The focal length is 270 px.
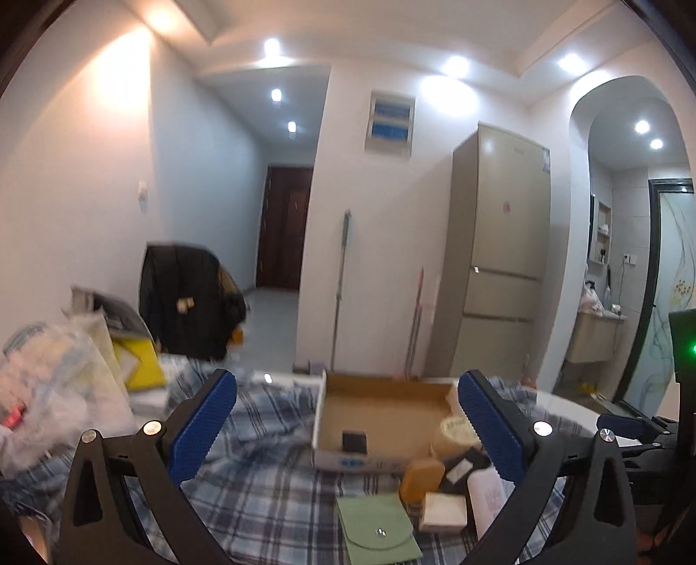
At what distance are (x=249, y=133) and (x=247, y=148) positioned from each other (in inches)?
9.29

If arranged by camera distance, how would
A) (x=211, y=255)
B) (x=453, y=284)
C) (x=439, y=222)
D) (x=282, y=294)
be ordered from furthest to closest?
(x=282, y=294) → (x=439, y=222) → (x=453, y=284) → (x=211, y=255)

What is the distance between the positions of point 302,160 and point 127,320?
4320mm

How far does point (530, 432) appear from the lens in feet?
0.19

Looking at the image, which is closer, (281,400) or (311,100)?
(281,400)

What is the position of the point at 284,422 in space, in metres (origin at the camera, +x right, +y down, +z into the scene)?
(-0.093, 0.190, 0.353)

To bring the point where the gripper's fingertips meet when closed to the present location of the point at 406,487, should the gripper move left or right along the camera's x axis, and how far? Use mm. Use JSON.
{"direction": "right", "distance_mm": 64}

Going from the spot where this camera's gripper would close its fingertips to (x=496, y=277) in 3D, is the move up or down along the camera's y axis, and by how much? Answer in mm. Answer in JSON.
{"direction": "up", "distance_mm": 122}

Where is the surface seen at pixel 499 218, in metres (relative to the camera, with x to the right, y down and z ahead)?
(0.800, -0.397, 1.212)

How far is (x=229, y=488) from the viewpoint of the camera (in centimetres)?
21.8

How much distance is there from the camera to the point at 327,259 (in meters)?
1.76

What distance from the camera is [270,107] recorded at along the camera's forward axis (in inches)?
95.11

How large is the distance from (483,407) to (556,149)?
7.245 ft

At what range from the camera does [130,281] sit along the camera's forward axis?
4.805 feet

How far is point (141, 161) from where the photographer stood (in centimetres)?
130.7

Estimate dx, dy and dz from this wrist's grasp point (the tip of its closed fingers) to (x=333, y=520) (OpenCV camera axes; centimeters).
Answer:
(-1.5, 20.1, 7.3)

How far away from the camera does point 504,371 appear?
138.2cm

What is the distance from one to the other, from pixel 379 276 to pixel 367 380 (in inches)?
53.77

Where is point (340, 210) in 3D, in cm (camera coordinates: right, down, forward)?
(-4.5, -54.9, 170.4)

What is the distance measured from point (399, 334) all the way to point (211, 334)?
122.8cm

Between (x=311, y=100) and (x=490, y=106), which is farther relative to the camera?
(x=311, y=100)

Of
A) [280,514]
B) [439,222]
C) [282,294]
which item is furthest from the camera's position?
[282,294]

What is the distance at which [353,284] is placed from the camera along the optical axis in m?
1.79

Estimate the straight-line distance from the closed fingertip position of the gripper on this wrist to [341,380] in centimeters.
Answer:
33.3

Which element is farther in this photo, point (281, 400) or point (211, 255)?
point (211, 255)

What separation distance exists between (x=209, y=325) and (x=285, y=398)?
1.13 metres

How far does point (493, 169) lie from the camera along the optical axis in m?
1.16
